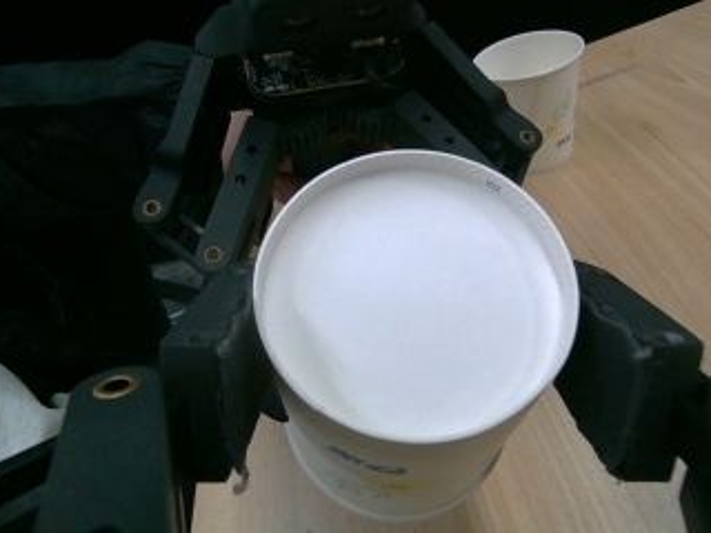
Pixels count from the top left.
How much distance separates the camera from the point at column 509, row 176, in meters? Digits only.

0.160

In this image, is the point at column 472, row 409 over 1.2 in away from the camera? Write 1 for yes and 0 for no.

1

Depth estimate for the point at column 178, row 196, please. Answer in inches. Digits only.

5.6

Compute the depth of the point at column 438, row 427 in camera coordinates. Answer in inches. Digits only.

2.8

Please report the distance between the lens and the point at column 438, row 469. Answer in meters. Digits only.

0.078

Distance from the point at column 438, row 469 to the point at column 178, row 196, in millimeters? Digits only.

105

